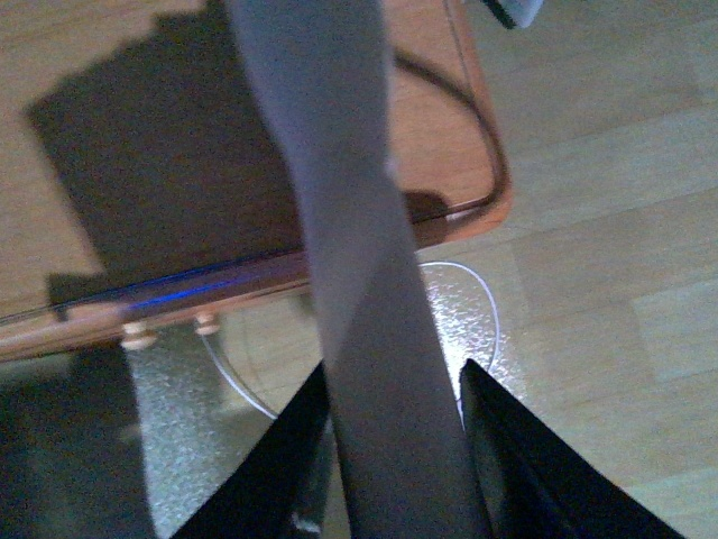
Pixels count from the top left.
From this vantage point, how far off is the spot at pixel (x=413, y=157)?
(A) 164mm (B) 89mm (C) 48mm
A
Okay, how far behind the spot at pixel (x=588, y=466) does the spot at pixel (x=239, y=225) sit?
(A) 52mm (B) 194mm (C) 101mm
C
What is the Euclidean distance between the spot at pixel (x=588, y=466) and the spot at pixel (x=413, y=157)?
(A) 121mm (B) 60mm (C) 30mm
A
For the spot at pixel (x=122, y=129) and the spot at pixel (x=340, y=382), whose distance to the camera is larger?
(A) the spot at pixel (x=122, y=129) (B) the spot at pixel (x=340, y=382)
A
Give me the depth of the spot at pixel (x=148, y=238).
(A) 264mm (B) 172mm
B
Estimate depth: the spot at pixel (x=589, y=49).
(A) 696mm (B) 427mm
A
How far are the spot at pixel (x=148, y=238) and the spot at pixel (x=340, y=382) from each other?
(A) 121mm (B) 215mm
A
